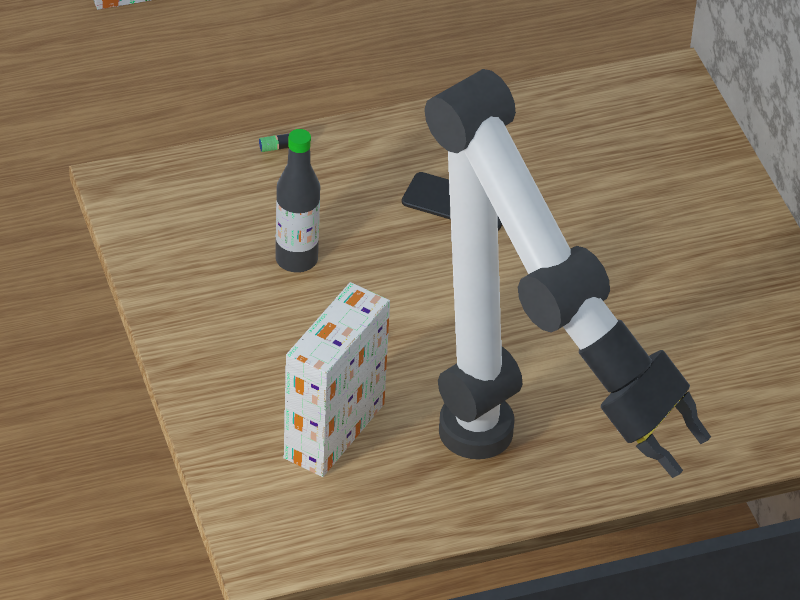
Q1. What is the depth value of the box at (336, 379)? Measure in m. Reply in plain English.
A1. The camera is 4.04 meters from the box at (336, 379).

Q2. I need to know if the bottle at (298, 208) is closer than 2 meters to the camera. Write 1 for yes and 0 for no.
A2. 0

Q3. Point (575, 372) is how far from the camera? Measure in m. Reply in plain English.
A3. I'd say 4.30 meters.

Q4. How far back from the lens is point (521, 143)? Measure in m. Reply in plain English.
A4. Estimated at 4.62 meters.

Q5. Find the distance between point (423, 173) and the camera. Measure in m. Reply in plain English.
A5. Its depth is about 4.55 meters.

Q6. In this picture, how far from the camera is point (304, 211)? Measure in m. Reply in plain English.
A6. Its depth is about 4.33 meters.

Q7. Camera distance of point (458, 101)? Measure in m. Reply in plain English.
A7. It's 3.81 meters away.

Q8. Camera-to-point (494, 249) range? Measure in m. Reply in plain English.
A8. 3.98 meters from the camera.

